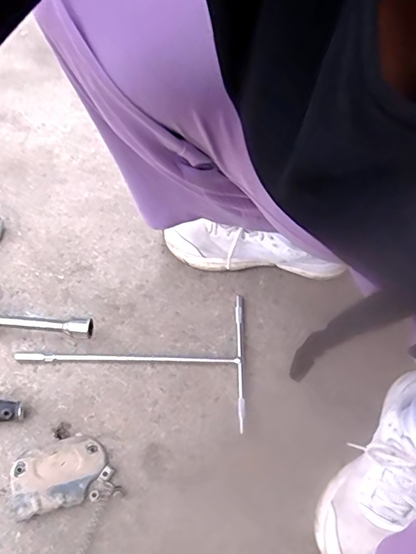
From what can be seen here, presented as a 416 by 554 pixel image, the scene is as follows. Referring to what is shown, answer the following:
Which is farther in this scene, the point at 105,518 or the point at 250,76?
the point at 105,518

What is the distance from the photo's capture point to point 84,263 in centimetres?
67.8

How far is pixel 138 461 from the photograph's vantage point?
0.529 m

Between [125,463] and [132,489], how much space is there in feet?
0.099

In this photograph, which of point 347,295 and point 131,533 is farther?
point 347,295

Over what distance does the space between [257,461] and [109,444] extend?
17.9cm

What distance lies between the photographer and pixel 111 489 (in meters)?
0.504

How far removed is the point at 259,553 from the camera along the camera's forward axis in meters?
0.497

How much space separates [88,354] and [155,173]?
24.1 centimetres

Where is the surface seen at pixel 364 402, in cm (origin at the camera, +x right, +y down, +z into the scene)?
(19.6, 15.9, 59.4)

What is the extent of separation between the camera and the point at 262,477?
541mm

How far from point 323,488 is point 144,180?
408 millimetres

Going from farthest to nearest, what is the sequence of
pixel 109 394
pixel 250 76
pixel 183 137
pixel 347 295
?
1. pixel 347 295
2. pixel 109 394
3. pixel 183 137
4. pixel 250 76

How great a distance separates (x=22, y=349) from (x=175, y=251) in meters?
0.248

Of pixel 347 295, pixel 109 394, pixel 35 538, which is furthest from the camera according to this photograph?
pixel 347 295

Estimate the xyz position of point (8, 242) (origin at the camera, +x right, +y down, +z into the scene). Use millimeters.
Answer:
(-289, -48, 688)

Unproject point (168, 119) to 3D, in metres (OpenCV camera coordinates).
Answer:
(-0.032, -0.116, 0.385)

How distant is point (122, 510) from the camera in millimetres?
496

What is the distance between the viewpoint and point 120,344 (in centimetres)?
61.4

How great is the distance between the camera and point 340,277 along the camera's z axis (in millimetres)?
652

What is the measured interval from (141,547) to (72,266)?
0.387m

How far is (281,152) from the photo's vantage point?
0.240 meters
